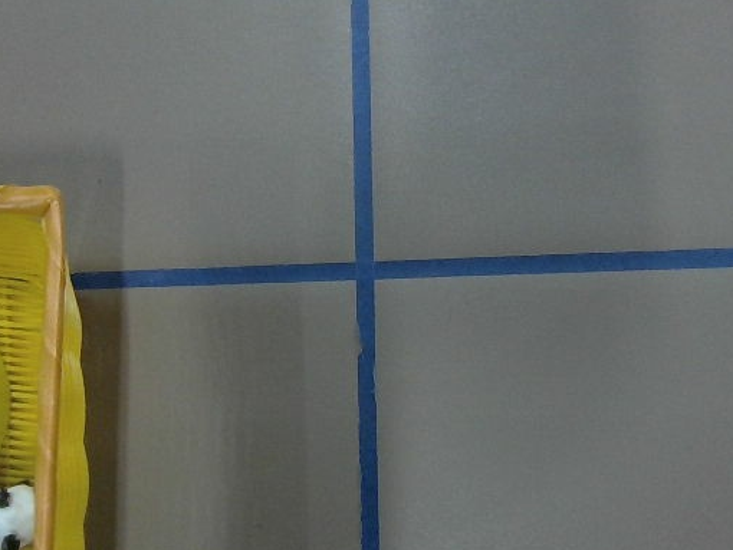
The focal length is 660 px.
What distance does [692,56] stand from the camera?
35.3cm

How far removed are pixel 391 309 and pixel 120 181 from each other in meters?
0.17

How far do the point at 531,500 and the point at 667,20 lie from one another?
26.8 centimetres

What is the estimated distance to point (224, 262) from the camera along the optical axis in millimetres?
379

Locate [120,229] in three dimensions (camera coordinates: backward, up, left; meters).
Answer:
(-0.389, 0.027, 0.142)

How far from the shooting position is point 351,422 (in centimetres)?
36.3

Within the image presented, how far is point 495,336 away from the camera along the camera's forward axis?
0.36m

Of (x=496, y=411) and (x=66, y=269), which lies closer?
(x=66, y=269)

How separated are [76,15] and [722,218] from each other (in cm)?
38.6

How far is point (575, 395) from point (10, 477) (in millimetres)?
318

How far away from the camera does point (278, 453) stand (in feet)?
1.20

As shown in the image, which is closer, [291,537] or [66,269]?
[66,269]

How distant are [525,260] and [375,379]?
0.341 ft

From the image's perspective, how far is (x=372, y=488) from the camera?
0.36 m

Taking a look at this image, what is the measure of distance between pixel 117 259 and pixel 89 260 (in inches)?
0.65

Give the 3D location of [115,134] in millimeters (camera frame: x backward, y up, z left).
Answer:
(-395, 82, 147)

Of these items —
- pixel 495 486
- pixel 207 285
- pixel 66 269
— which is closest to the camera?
pixel 66 269

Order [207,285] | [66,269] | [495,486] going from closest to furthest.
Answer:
[66,269] < [495,486] < [207,285]

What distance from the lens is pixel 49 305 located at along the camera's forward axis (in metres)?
0.32

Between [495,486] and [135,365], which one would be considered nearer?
[495,486]

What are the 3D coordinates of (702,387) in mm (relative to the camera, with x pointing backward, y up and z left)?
(-340, -58, -175)

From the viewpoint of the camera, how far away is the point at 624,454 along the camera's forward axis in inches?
13.48

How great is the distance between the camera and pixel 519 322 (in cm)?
35.5
